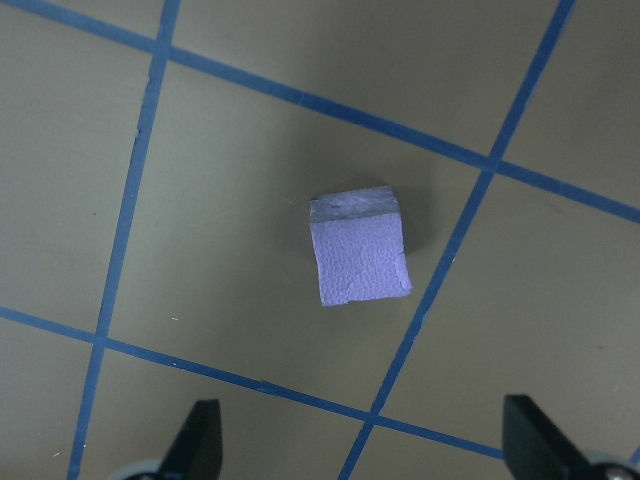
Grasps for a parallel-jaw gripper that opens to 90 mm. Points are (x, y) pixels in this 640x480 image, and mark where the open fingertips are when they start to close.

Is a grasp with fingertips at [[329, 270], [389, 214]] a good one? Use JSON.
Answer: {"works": false, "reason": "too_narrow"}

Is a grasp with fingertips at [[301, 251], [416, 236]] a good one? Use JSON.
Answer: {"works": true}

